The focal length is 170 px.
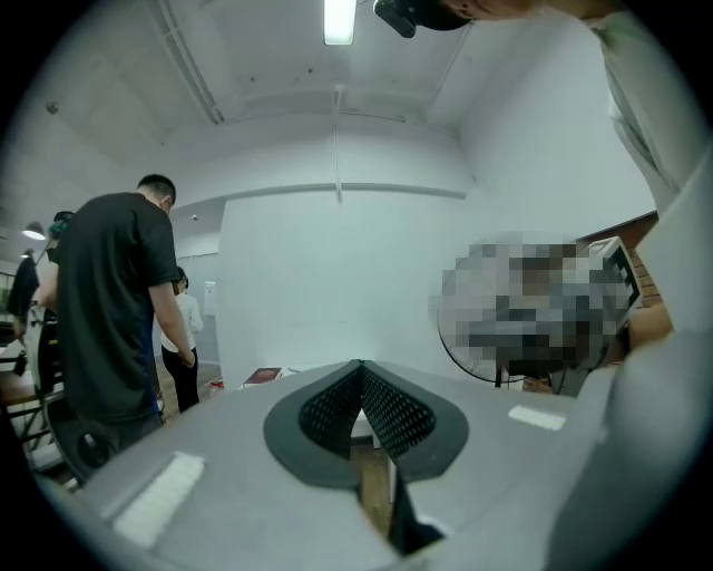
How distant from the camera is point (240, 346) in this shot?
3.400 feet

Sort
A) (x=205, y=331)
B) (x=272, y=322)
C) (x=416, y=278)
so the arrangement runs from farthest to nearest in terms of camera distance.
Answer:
1. (x=205, y=331)
2. (x=416, y=278)
3. (x=272, y=322)

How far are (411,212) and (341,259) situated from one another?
70.1 cm

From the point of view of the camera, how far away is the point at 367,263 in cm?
119.8

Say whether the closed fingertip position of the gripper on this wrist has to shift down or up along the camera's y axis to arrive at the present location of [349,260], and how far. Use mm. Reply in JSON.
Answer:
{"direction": "up", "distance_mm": 214}

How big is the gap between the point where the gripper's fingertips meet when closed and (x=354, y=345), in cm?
108.6

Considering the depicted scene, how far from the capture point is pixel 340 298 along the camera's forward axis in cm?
115.2

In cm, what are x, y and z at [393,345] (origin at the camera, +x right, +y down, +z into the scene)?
(25.8, 45.0, 115.5)

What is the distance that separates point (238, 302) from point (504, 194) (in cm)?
225.5

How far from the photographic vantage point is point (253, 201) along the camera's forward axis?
3.804 ft

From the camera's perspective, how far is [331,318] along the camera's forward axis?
1131 mm

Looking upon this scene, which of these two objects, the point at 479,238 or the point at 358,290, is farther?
the point at 479,238

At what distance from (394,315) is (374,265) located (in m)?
0.383

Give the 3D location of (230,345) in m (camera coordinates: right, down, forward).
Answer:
(-0.948, 0.463, 1.026)

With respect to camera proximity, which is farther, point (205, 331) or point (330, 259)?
point (205, 331)

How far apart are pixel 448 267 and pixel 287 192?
56.32 inches

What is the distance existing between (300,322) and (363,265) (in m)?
0.599

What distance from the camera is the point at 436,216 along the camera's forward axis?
1308mm

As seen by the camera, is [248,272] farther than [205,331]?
No

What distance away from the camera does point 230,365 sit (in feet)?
3.304

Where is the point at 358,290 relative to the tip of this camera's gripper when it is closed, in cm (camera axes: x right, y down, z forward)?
(-0.7, 0.1, 106.1)

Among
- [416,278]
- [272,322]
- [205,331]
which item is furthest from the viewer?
[205,331]

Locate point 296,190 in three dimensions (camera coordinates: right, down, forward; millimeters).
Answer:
(-488, -740, 1197)

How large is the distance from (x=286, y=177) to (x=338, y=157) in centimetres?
46.0

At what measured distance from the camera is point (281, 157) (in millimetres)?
1171

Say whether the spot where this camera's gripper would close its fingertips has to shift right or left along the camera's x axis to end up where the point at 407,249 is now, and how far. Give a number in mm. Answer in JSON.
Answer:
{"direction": "right", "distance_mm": 368}

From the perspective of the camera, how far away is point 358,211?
123.7cm
